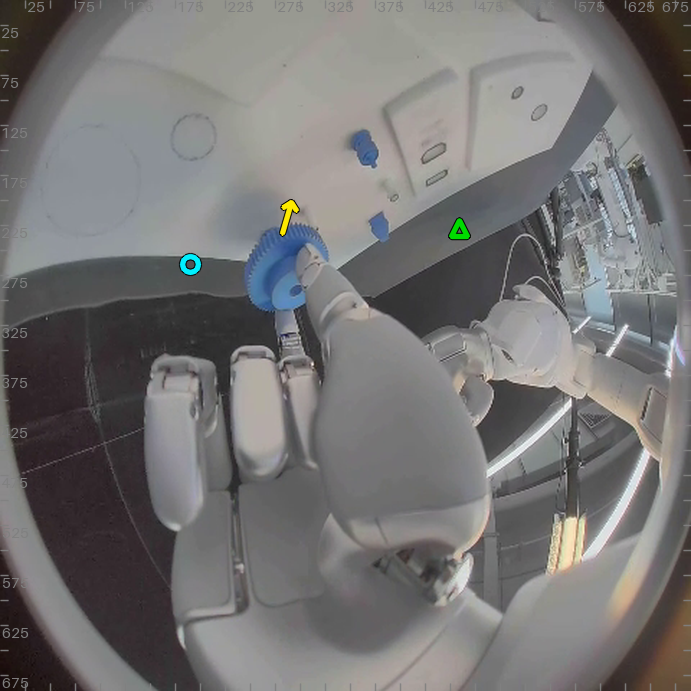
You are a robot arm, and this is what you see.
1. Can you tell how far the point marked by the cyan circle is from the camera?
140 mm
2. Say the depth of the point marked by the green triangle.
339 mm
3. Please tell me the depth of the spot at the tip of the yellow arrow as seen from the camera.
138 mm
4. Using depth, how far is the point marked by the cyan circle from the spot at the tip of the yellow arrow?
102 mm
